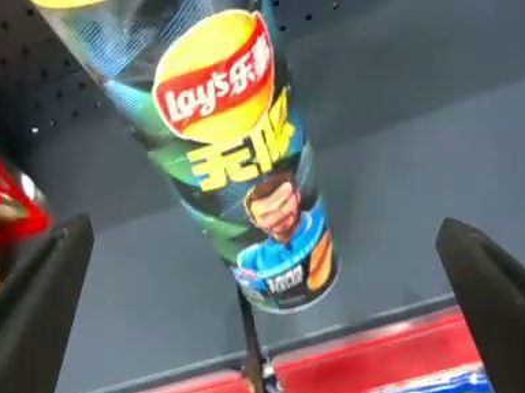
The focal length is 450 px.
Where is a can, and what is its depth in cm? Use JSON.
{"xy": [182, 55], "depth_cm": 13.0}
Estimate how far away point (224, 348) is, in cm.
26.8
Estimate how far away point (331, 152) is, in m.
0.322
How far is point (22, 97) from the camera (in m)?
0.438
